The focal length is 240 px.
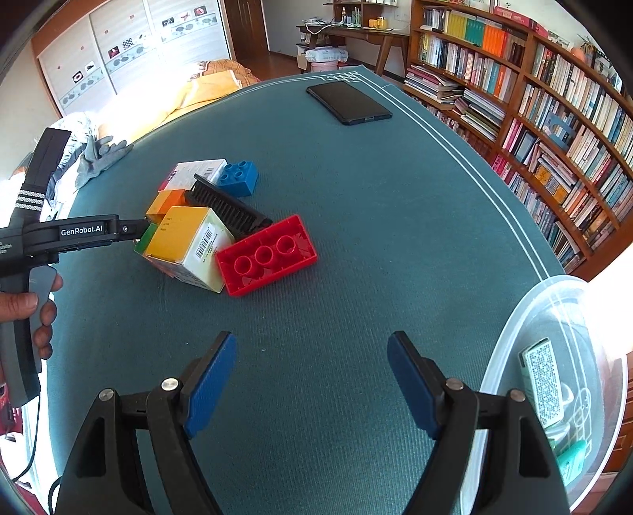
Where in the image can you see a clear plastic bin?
(554, 376)

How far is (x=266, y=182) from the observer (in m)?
0.23

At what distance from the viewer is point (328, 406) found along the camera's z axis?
0.13m

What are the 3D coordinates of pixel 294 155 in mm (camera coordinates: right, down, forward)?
(-20, -130, 250)

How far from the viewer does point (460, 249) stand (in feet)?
0.57

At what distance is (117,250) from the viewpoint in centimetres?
22.2

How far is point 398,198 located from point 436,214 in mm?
39

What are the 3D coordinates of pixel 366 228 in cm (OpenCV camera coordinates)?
(4.4, -3.5, 19.2)

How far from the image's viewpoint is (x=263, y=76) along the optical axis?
7.910 feet

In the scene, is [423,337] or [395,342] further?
[423,337]

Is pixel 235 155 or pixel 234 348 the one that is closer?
pixel 234 348

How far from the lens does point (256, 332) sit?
160 millimetres

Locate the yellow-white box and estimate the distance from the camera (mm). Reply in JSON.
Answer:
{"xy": [190, 242], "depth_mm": 139}

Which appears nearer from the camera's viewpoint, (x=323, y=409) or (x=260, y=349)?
(x=323, y=409)

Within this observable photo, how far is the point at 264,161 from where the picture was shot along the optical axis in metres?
0.25

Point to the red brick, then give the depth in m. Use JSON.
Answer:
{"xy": [267, 256], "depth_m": 0.162}

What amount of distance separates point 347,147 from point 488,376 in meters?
0.25

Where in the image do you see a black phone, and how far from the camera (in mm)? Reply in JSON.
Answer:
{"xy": [348, 102], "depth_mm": 296}

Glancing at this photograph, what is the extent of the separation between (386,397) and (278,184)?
20.5cm

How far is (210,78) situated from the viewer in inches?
20.75

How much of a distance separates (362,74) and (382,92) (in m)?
0.12
